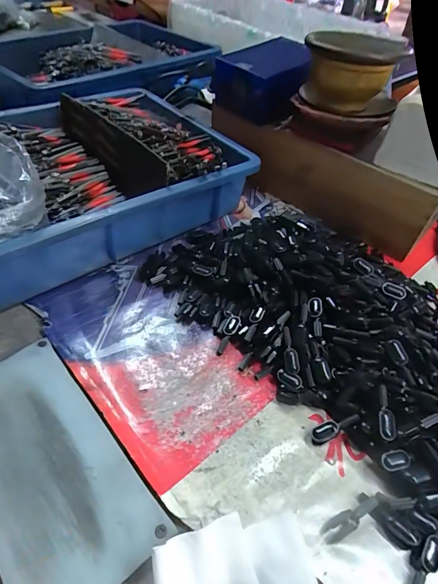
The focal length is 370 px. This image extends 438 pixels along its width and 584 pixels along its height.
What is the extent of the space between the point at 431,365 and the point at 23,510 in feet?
1.123

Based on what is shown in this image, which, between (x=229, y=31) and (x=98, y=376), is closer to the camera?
(x=98, y=376)

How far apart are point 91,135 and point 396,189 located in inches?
15.30

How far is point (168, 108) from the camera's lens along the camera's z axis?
57.0cm

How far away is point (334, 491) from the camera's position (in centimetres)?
27.8

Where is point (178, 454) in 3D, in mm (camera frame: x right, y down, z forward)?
(-31, 127, 285)

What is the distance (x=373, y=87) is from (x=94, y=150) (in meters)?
0.352

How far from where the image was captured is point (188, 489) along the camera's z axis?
268 mm

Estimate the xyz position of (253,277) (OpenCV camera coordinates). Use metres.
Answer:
(0.036, -0.015, 0.379)

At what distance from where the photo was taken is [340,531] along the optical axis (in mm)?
253

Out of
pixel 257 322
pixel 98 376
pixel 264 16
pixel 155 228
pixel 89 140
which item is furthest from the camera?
pixel 264 16

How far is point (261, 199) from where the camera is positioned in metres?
0.543

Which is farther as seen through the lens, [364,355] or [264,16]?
[264,16]

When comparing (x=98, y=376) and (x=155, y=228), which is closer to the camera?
(x=98, y=376)

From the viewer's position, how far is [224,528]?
22.8 centimetres

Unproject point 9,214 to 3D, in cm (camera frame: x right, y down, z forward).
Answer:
(-16.9, -6.2, 29.5)

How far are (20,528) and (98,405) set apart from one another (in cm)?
9.3

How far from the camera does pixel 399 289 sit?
1.204 ft

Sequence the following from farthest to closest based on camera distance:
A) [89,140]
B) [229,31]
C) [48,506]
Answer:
1. [229,31]
2. [89,140]
3. [48,506]

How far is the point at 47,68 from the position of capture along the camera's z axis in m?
0.764

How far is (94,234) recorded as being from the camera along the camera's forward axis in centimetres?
37.0

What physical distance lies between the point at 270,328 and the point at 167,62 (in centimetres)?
62.0

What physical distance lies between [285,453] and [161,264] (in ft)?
0.773
